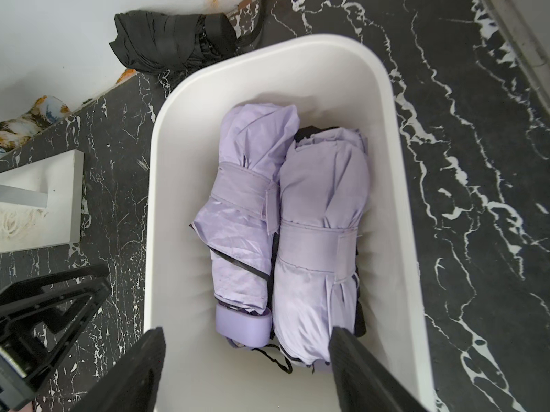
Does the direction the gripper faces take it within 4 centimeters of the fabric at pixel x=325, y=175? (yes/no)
No.
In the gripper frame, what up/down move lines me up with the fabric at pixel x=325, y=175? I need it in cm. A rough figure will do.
up by 4
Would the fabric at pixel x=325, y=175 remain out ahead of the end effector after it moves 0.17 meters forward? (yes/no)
No.
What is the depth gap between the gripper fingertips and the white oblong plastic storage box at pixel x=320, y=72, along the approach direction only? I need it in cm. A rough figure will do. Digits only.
13
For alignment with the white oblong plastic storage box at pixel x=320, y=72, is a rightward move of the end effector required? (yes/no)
Yes.
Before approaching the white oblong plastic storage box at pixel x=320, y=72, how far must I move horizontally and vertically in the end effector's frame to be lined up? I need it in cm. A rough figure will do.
right by 5, up by 10
